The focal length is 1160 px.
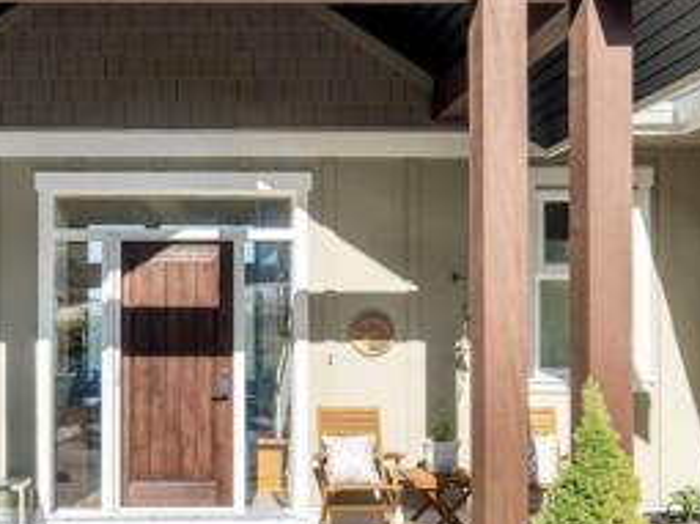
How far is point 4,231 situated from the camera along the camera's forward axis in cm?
744

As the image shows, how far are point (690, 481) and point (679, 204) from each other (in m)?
1.89

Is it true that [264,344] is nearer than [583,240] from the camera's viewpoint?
No

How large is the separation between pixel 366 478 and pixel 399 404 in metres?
0.93

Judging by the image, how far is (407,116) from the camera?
25.6 feet

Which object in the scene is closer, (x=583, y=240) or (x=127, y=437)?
(x=583, y=240)

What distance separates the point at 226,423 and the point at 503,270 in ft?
10.8

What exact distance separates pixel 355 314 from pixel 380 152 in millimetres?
1090

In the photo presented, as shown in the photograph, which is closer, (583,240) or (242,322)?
(583,240)

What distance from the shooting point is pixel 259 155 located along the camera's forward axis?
7584mm

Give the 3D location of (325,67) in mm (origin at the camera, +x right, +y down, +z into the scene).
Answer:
(-162, -1290, 7667)

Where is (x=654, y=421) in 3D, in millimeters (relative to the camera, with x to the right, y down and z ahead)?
(2042, 1065, 8436)

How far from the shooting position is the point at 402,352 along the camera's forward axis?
7937mm

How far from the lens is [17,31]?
7325 millimetres

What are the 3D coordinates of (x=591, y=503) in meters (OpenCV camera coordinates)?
(0.88, 0.89, 4.60)

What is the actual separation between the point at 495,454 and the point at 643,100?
2562 millimetres

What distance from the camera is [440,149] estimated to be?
7.85 m

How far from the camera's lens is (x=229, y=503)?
7757 millimetres

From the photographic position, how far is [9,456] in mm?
7464

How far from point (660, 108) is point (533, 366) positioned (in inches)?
75.9

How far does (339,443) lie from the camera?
7206 mm
